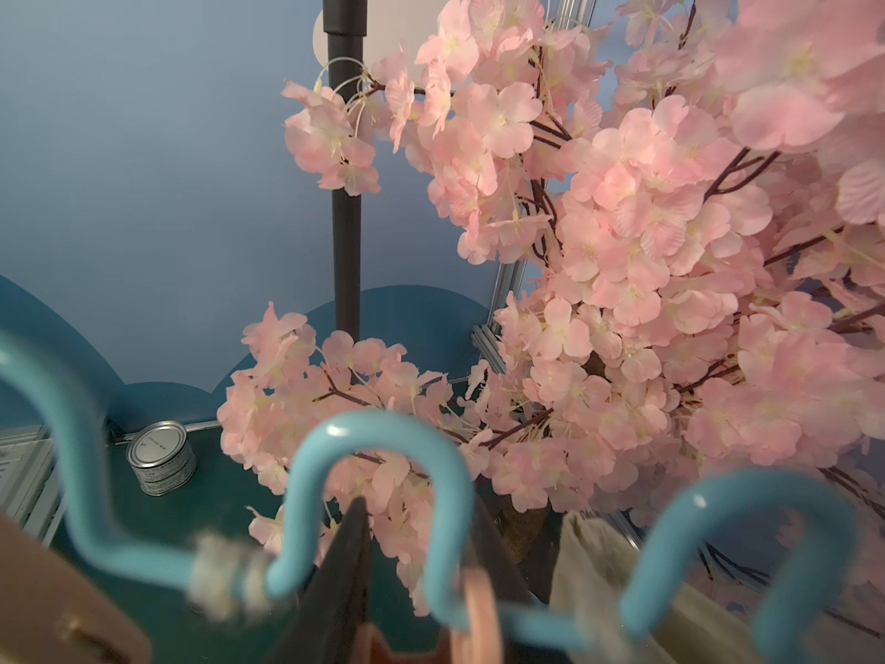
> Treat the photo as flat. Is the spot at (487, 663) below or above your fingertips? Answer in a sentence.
The spot at (487, 663) appears below the fingertips in the photo.
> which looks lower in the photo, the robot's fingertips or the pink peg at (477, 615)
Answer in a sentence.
In the photo, the pink peg at (477, 615) appears lower than the robot's fingertips.
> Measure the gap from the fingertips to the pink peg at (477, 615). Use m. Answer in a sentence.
The pink peg at (477, 615) is located 0.034 meters from the end effector's fingertips.
